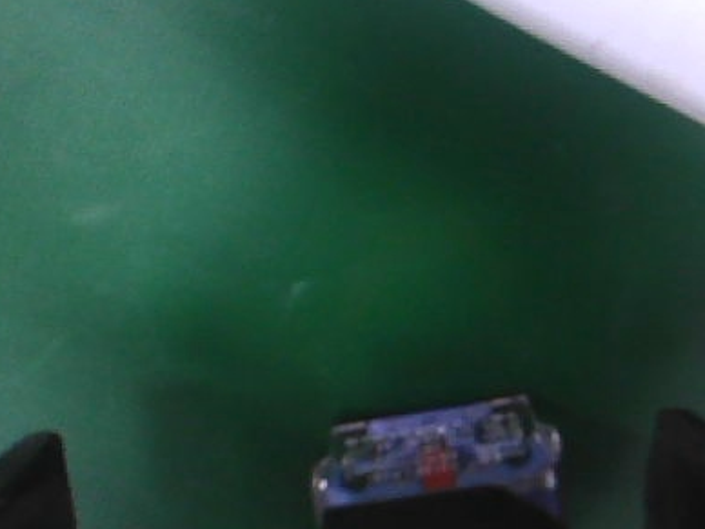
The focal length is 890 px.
Q1. is the spot at column 55, row 522 more distant from the lens than the spot at column 571, row 522
Return JSON.
A1. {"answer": false}

Q2. If you stretched a string from the spot at column 475, row 31 straight to the spot at column 571, row 522, how long would it be? In mm, please. Return JSON.
A2. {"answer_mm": 81}

Q3. Kindly provide the distance between the spot at column 318, row 37 and the spot at column 55, row 522. In mm, please. Return JSON.
A3. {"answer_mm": 72}

Q4. Depth of the spot at column 475, row 31 from the viewer? In mm, please. Return JSON.
A4. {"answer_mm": 126}

Q5. Range to the spot at column 573, row 253? In mm, please. Return JSON.
A5. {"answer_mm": 136}

Q6. Estimate the camera's range to the spot at column 318, row 37. In mm, please. Return JSON.
A6. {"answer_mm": 126}

Q7. What's the camera depth reading for the spot at column 516, row 266? In mm, please. Return JSON.
A7. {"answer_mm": 137}

Q8. Camera distance of the spot at column 126, row 406? In mm, please. Return JSON.
A8. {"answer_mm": 145}

